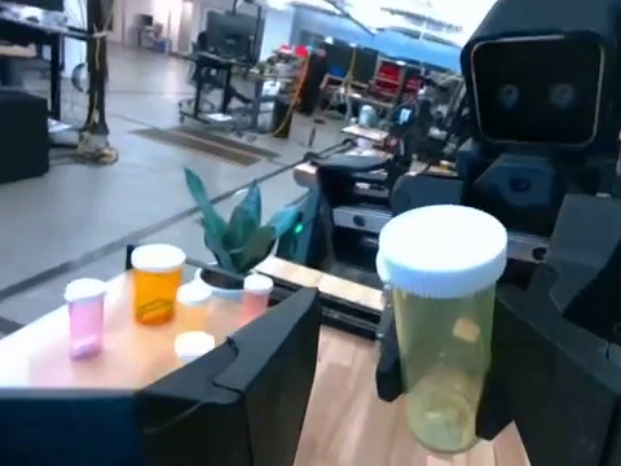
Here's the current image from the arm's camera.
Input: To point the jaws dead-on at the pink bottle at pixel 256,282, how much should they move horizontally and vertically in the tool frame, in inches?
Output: left by 4.8 in, then down by 4.9 in
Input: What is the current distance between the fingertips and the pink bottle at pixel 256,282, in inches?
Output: about 12.6 in
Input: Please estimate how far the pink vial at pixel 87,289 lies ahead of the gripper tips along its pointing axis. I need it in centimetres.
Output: about 19.7 cm
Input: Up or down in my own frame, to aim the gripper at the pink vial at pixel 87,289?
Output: down
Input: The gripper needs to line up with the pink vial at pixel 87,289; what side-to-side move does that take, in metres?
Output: left by 0.237 m
